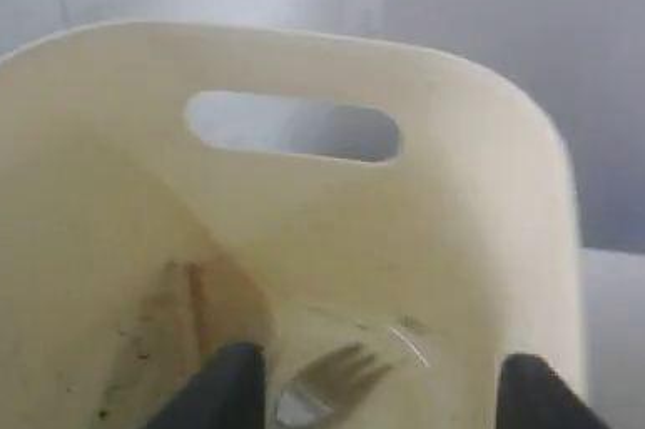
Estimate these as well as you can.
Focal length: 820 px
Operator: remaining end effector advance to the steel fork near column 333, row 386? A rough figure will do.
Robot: 20 cm.
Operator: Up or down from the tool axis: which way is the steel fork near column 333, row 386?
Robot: Down.
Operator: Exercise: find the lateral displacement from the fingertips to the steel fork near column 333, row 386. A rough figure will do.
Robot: Left 2 cm.
